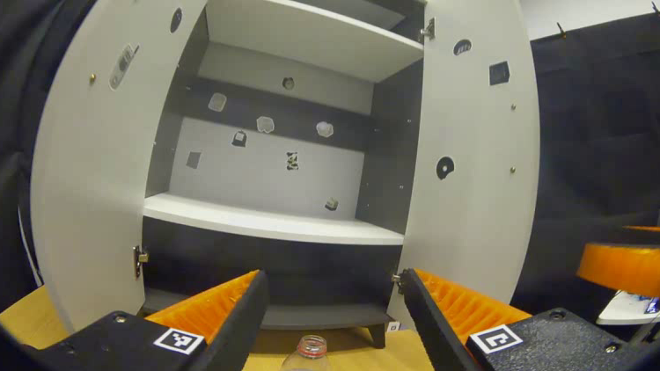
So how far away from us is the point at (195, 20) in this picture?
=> About 38.1 centimeters.
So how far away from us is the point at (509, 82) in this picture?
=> About 35.0 centimeters.
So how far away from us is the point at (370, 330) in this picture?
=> About 64.2 centimeters.
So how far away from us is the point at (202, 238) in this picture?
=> About 70.0 centimeters.
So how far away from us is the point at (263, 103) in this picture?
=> About 72.2 centimeters.
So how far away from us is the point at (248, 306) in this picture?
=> About 12.3 centimeters.
